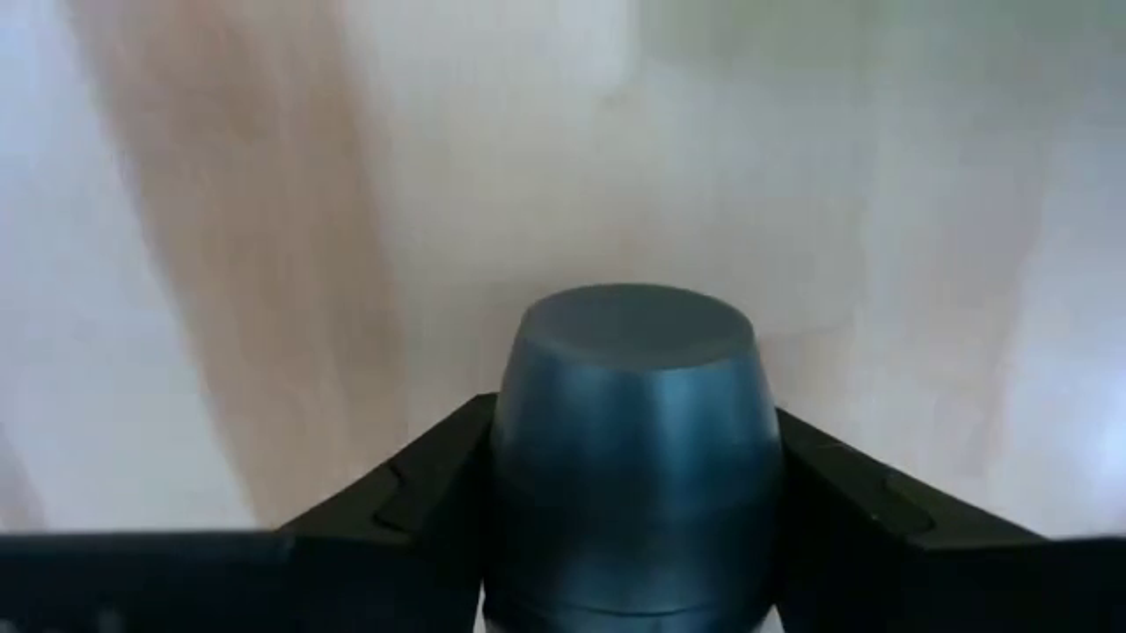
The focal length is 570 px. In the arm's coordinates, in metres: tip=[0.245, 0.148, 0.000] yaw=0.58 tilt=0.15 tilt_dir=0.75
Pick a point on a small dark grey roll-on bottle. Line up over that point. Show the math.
Small dark grey roll-on bottle: pixel (639, 449)
Spot straight below the gripper: (618, 415)
Gap right in the image ≈ -0.007 m (measured in the arm's xy plane; from this camera angle, the point appears right of the landing spot)
Gap up in the image ≈ 0.015 m (measured in the arm's xy plane; from this camera angle, the point appears below the landing spot)
Image right, in the arm's axes = (cos(yaw), sin(yaw)) = (cos(0.58), sin(0.58)) = (0.836, 0.548)
Image up, in the arm's axes = (-sin(yaw), cos(yaw)) = (-0.548, 0.836)
Move = gap right × image right + gap up × image up = -0.007 × (0.836, 0.548) + 0.015 × (-0.548, 0.836) = (-0.014, 0.009) m
Goal = tip + move = (0.245, 0.148) + (-0.014, 0.009) = (0.231, 0.157) m
Distance to move = √((-0.014)² + 0.009²) = 0.017 m
Lined up before the move (within 0.02 m)? 0.017 < 0.02, so yes
